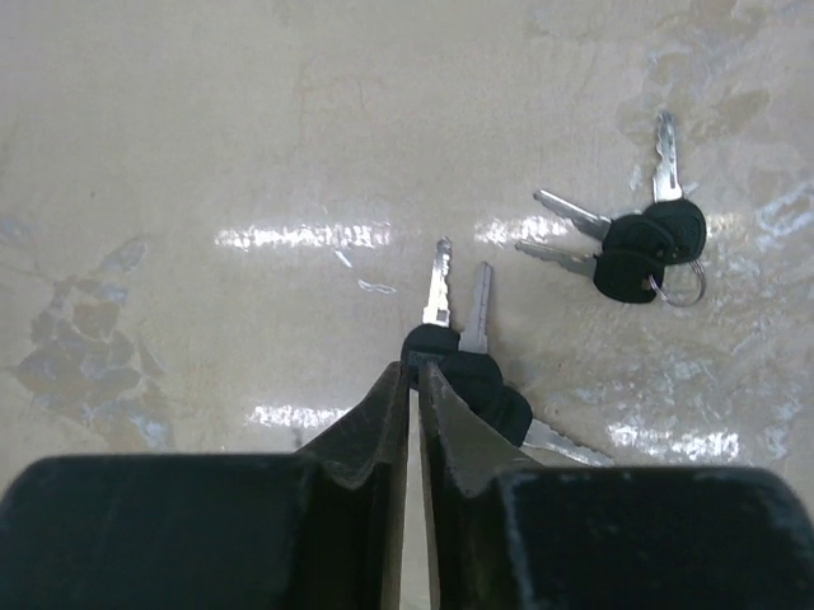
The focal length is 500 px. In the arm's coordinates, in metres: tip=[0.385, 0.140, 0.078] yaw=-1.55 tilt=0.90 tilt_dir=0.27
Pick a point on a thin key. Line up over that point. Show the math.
Thin key: pixel (436, 311)
Spot straight below the gripper: (450, 356)
Gap right in the image ~ -0.009 m
Gap up in the image ~ 0.018 m
Image right, in the arm's axes = (cos(yaw), sin(yaw)) = (cos(-1.55), sin(-1.55)) = (0.021, -1.000)
Image up, in the arm's axes = (-sin(yaw), cos(yaw)) = (1.000, 0.021)
Move = gap right * image right + gap up * image up = -0.009 * (0.021, -1.000) + 0.018 * (1.000, 0.021) = (0.018, 0.009) m
Goal = tip + move = (0.385, 0.140) + (0.018, 0.009) = (0.403, 0.149) m
Distance to move = sqrt(0.018**2 + 0.009**2) = 0.02012 m
Lined up before the move (within 0.02 m)? 0.02012 >= 0.02, so no
